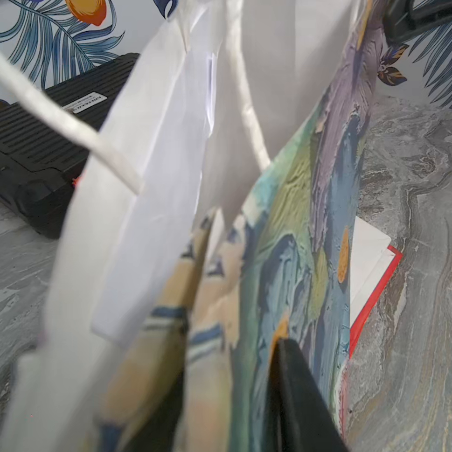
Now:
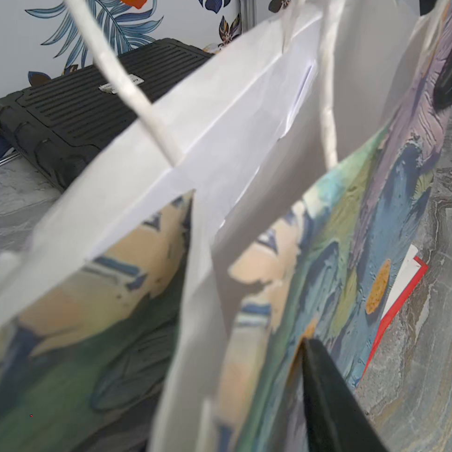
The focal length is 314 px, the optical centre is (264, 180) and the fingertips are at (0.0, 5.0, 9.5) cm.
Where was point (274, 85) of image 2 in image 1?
[190, 85]
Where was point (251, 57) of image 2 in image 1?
[164, 61]
